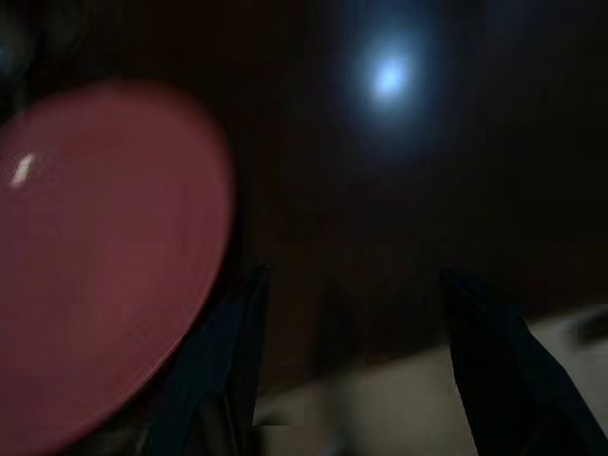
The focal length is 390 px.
Q1. I want to know how far the spot at (x=204, y=407) is from the camera. (Unit: inches)
A1. The spot at (x=204, y=407) appears at a camera distance of 2.5 inches.

Q2. Can you see whether the spot at (x=103, y=184) or the spot at (x=149, y=386) is farther from the camera?
A2. Given the spot at (x=103, y=184) and the spot at (x=149, y=386), the farther one from the lens is the spot at (x=103, y=184).

Q3. So is the spot at (x=183, y=355) further from the camera than 7 inches, would you say?
A3. no

Q4. For this photo, is the spot at (x=250, y=332) or the spot at (x=99, y=390) closer to the camera?
A4. Of the spot at (x=99, y=390) and the spot at (x=250, y=332), the one nearer the lens is the spot at (x=250, y=332).

Q5. Find the depth of the spot at (x=168, y=173). (Unit: inches)
A5. The spot at (x=168, y=173) appears at a camera distance of 8.7 inches.

